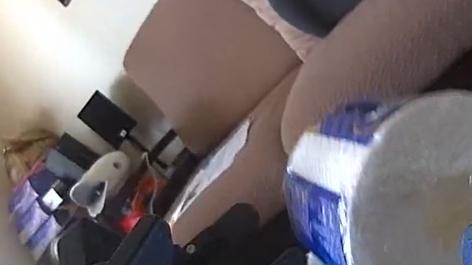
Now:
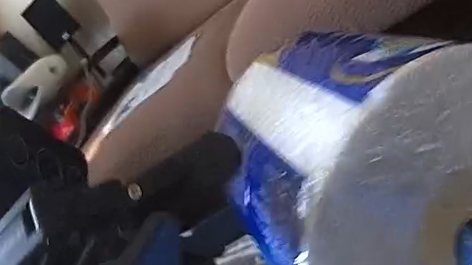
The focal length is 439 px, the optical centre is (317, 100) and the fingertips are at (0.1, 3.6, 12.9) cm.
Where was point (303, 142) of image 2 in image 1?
[339, 177]
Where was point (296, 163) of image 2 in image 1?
[336, 191]
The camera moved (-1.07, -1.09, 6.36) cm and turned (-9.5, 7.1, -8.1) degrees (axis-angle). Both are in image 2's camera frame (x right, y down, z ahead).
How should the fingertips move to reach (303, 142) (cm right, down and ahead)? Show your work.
Same point in image 1: (339, 177)
Lens distortion: small
Corrected for the turn = (339, 177) rotated by (9.5, -7.1, 8.1) degrees = (279, 102)
Shift in y = 102 - 142 = -40 px
Pixels from centre = 102 - 100 = 2 px
Depth = (focal length * move down - pixels from centre * move ahead) / shift = (439 * (-1.09) - 2 * 6.36) / (-40) = (-478.51 - 12.72) / (-40) = -491.23 / (-40) = 12.3 cm
Right of the camera = (x - centre x) * depth / focal length = (303 - 317) * 12.3 / 439 = -0.4 cm
Down from the camera = (y - centre y) * depth / focal length = (142 - 100) * 12.3 / 439 = 1.2 cm
Offset = (right, down, depth) - fingertips = (-0.4, 1.2, 12.3) - (0.1, 3.6, 12.9) = (-0.5, -2.4, -0.6) cm
Between the fingers? no
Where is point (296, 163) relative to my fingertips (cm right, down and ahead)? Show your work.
Same point in image 1: (336, 191)
Lens distortion: small
Corrected for the turn = (336, 191) rotated by (9.5, -7.1, 8.1) degrees = (274, 115)
Shift in y = 115 - 163 = -48 px
Pixels from centre = 115 - 100 = 15 px
Depth = (focal length * move down - pixels from centre * move ahead) / shift = (439 * (-1.09) - 15 * 6.36) / (-48) = (-478.51 - 95.4) / (-48) = -573.91 / (-48) = 12.0 cm
Right of the camera = (x - centre x) * depth / focal length = (296 - 317) * 12.0 / 439 = -0.6 cm
Down from the camera = (y - centre y) * depth / focal length = (163 - 100) * 12.0 / 439 = 1.7 cm
Offset = (right, down, depth) - fingertips = (-0.6, 1.7, 12.0) - (0.1, 3.6, 12.9) = (-0.7, -1.9, -0.9) cm
Between the fingers? no
